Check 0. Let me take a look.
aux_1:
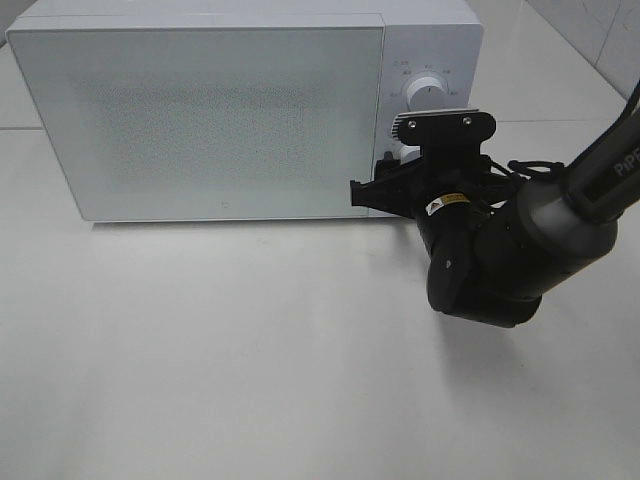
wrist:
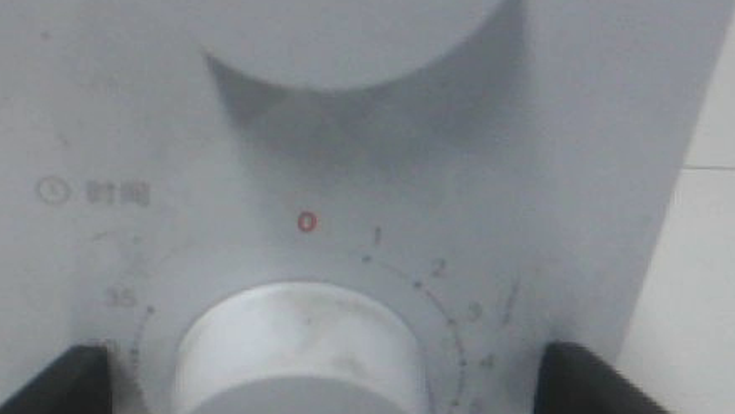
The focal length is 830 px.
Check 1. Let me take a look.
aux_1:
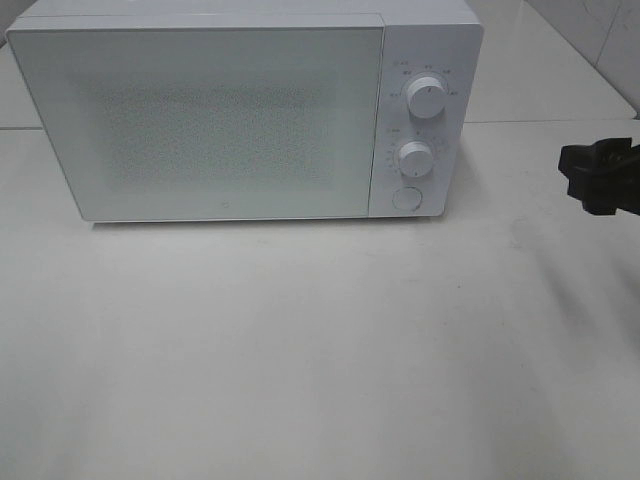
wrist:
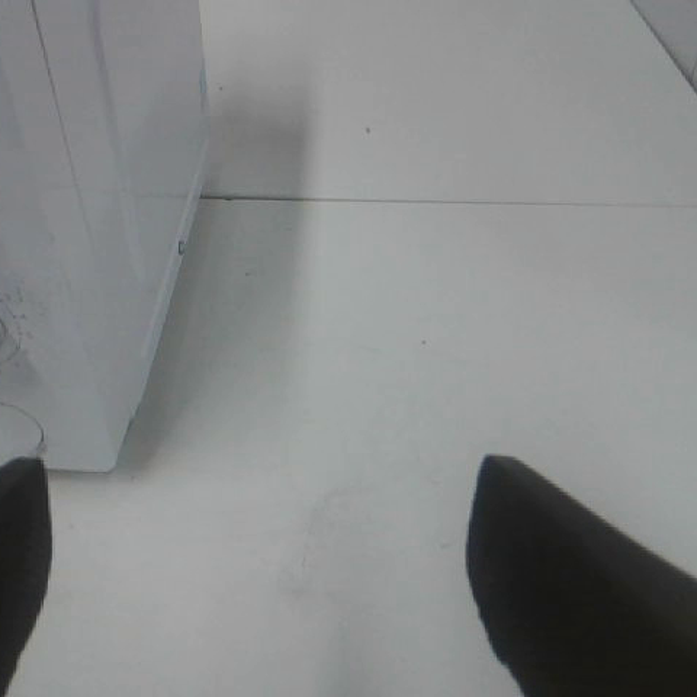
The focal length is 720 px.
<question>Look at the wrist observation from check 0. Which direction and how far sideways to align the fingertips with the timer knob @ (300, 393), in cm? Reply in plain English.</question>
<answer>Looks like 0.3 cm to the left.</answer>
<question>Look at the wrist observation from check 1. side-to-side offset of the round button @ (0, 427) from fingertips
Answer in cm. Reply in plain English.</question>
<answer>10.9 cm to the left, approximately.</answer>
